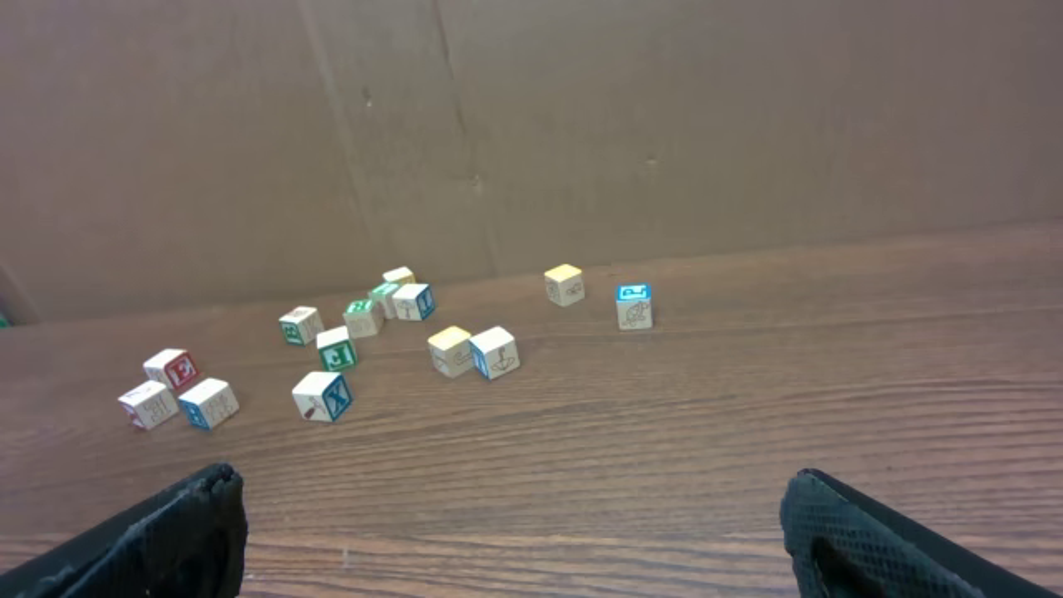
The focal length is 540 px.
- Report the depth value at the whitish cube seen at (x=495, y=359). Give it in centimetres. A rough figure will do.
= 45
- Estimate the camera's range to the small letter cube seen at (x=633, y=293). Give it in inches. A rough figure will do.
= 19
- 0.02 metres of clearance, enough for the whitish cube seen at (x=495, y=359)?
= nope
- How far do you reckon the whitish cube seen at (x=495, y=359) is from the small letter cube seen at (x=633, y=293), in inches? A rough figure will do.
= 5
